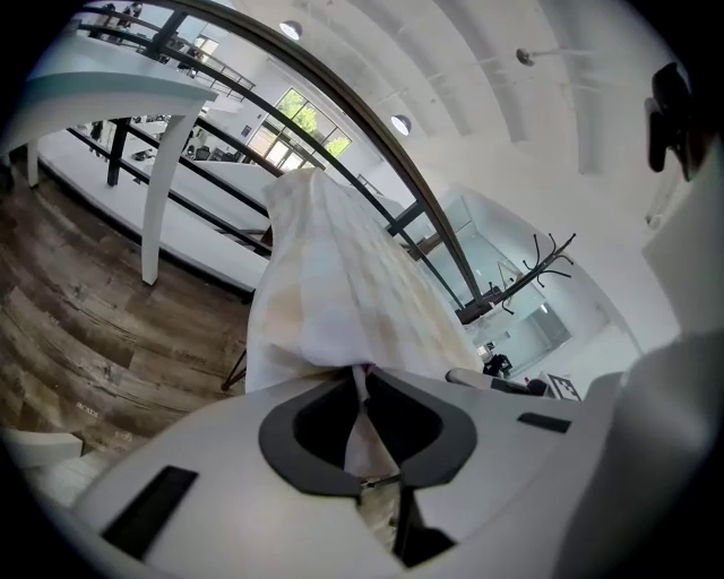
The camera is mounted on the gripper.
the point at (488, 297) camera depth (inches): 42
